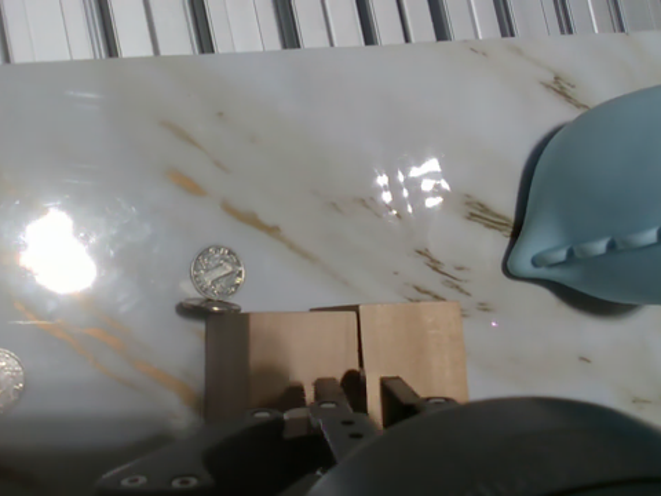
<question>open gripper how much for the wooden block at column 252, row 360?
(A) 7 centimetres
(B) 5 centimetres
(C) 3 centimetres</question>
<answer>(C)</answer>
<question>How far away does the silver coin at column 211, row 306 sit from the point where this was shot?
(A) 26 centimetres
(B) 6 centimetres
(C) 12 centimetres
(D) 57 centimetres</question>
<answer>(A)</answer>
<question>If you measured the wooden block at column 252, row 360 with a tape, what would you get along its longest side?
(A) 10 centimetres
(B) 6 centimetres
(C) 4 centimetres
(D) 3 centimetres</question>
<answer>(B)</answer>
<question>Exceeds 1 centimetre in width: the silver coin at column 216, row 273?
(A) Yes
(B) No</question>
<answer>(A)</answer>
